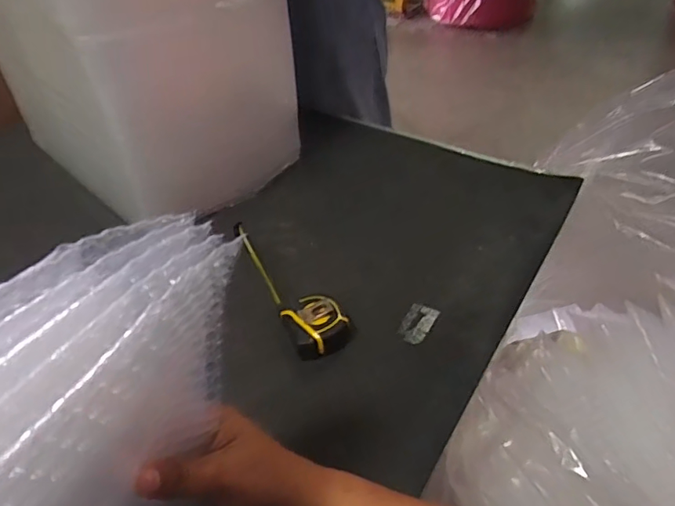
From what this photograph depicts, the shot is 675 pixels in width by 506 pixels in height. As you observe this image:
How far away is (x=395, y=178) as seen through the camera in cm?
71.4

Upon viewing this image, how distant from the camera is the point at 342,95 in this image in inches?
33.77

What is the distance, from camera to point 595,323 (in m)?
0.633

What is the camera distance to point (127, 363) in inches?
7.74

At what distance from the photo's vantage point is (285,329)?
0.496 m

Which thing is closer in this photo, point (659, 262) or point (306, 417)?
point (306, 417)

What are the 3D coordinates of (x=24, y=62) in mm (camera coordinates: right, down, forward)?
(-361, -220, 604)

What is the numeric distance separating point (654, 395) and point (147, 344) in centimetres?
56.5

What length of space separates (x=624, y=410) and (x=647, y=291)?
73.3cm

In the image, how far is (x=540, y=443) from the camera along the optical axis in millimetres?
461

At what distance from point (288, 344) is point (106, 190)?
32.4 cm

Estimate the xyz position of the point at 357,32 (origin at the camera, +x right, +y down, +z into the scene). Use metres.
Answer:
(0.031, -0.341, 0.812)

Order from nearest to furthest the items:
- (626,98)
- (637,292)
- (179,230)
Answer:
(179,230)
(626,98)
(637,292)

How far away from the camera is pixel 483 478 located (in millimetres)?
447

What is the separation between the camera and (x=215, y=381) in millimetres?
305

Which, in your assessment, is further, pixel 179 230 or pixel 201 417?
pixel 201 417

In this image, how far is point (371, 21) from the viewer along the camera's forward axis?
82.0 cm

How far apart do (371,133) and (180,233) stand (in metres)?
0.543

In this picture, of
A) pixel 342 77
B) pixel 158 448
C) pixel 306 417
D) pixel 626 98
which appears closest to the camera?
pixel 158 448

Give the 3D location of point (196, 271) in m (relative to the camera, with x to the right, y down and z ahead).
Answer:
(-0.062, 0.008, 0.229)

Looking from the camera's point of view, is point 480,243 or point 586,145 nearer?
point 480,243

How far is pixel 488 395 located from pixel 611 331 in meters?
0.260

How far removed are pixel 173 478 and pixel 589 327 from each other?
0.525 meters
